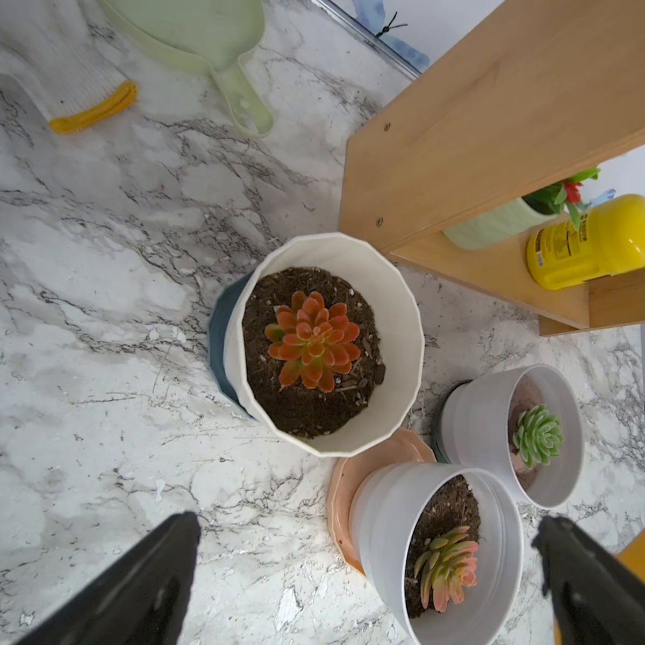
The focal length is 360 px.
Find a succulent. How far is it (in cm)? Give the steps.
Position in the image: (314, 334)
Edge pixels: (306, 387), (319, 293)
Apparent span = sqrt((319 - 306)^2 + (387 - 293)^2) = 95 px
Physical span ≈ 6.3 cm
Depth = focal length * physical span / apparent span = 360 * 6.3 / 95 = 23.9 cm
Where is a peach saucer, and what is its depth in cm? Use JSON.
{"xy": [403, 449], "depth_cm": 39.2}
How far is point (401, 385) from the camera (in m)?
0.281
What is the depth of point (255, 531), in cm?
31.3
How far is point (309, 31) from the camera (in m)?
0.414
